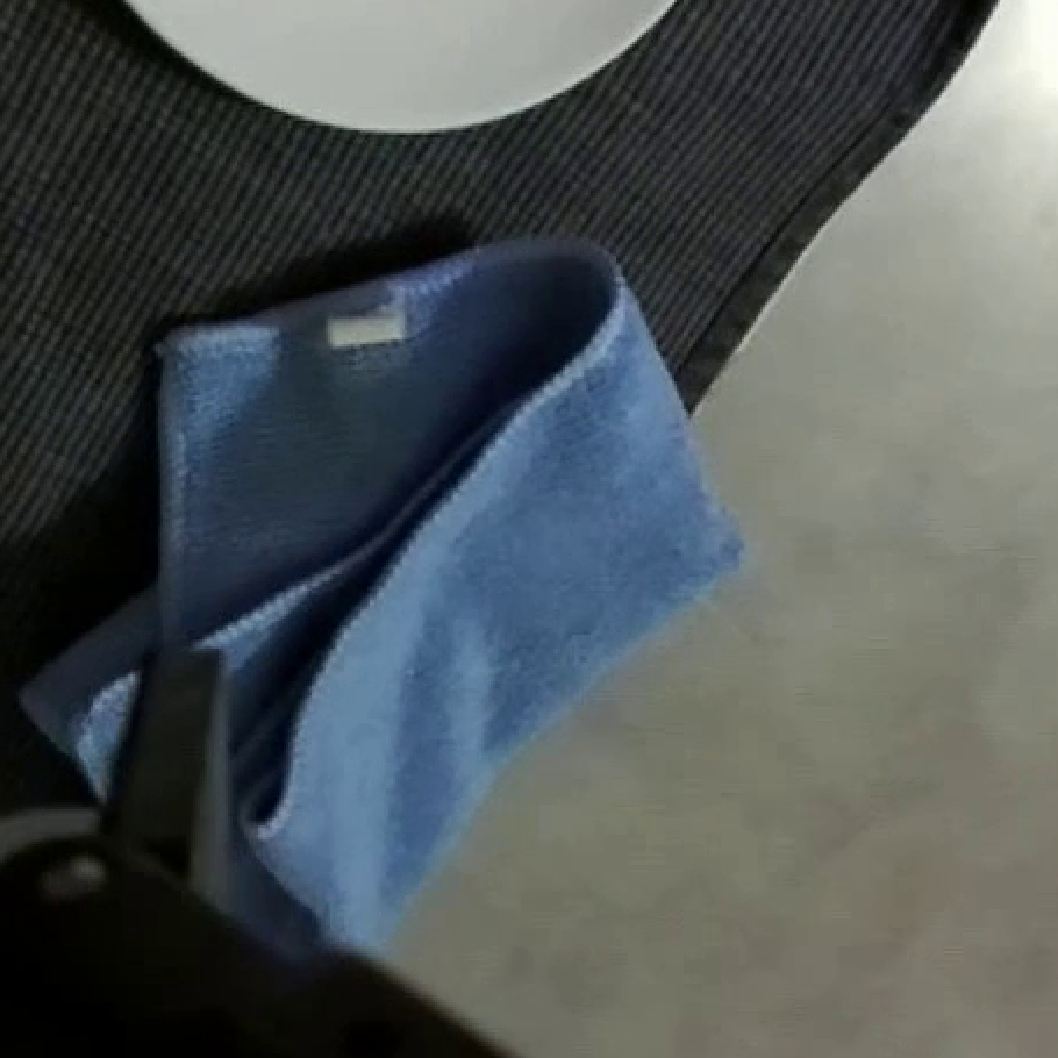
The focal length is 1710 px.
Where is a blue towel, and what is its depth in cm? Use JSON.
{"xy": [442, 522], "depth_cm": 32.9}
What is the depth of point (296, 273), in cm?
34.2
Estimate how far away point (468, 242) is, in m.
0.350
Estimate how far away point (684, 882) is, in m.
0.434
